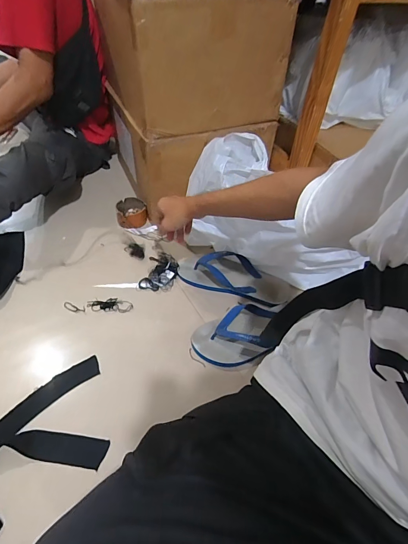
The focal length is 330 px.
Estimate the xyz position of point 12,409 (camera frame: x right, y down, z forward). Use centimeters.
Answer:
(-33.4, 23.9, 57.0)

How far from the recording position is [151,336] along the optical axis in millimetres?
687

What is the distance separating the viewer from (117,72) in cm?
81.4

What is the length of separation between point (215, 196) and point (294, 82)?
1.605 feet

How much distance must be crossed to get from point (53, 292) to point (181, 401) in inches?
15.06

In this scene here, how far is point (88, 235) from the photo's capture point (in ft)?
2.882

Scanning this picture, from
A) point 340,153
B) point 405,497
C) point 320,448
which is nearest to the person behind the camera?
point 405,497

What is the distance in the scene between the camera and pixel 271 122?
2.741 ft

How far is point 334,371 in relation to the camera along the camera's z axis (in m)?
0.404

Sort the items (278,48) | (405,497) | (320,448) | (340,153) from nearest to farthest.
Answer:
(405,497), (320,448), (278,48), (340,153)

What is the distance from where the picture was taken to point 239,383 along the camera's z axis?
2.057 feet

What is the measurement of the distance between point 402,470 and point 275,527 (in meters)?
0.142

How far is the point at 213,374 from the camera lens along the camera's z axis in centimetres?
63.7

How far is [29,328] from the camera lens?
673mm

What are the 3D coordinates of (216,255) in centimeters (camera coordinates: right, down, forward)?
(3.1, -3.9, 78.9)

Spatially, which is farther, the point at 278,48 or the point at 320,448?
the point at 278,48

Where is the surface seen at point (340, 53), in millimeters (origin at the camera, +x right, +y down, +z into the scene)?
(279, -446, 667)

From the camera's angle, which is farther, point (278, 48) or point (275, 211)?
point (278, 48)

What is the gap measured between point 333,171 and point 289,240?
0.358m

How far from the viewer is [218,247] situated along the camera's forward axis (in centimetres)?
82.3

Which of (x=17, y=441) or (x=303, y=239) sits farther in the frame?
(x=17, y=441)

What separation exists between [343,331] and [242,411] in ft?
0.525

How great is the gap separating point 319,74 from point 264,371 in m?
0.614
